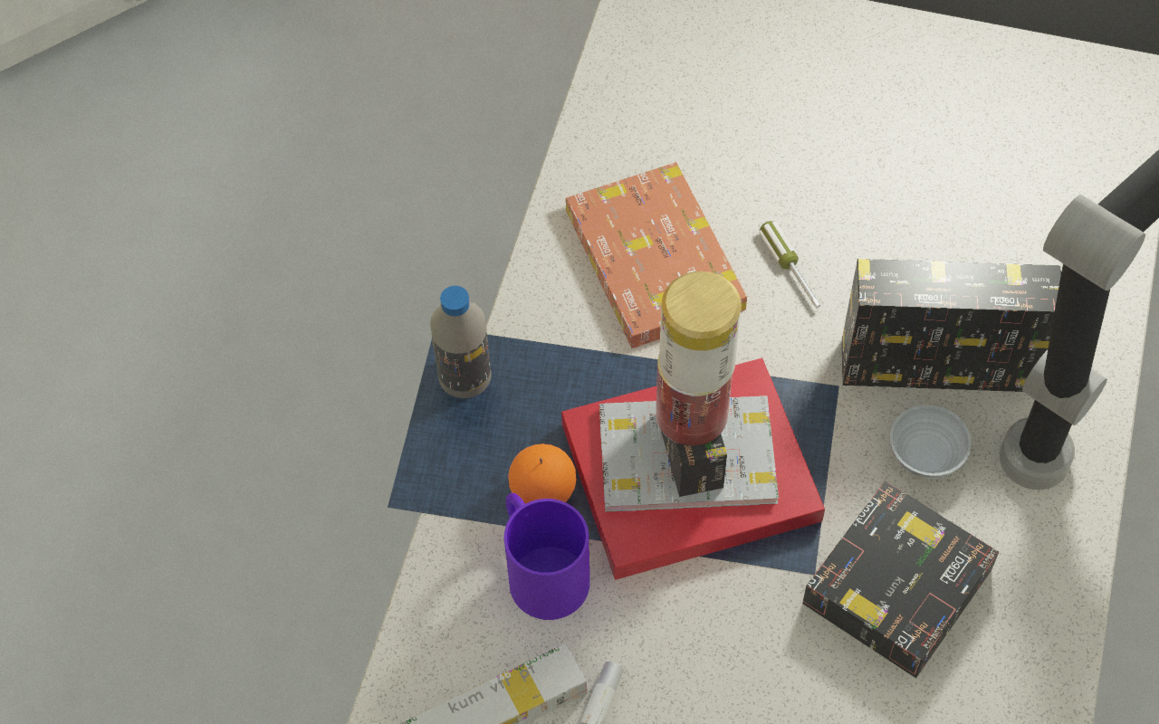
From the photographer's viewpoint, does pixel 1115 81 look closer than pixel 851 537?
No

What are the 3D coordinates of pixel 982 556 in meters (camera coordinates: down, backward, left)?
(0.199, -1.920, -0.413)

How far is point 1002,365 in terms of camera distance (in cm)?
202.7

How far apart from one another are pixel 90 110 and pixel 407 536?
3.225ft

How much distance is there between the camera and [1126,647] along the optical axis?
2630 mm

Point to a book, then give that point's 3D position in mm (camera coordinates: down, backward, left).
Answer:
(650,469), at (113, -1981, -75)

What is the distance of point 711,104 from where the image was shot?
229.1 centimetres

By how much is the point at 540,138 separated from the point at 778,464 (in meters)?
1.248

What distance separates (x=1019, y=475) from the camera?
1995 millimetres

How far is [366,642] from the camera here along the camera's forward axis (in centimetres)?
265.3

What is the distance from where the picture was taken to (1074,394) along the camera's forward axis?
73.03 inches

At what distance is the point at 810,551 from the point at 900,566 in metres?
0.104

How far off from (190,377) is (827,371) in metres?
1.181

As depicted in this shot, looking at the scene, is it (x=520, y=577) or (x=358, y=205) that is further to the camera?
(x=358, y=205)

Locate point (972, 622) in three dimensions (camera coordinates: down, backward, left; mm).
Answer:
(268, -1933, -406)

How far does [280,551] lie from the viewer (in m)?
2.729

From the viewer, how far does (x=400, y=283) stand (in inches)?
116.85

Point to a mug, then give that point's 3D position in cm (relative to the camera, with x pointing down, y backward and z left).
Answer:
(546, 549), at (19.8, -197.9, 3.5)

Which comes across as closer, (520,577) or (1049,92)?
(520,577)
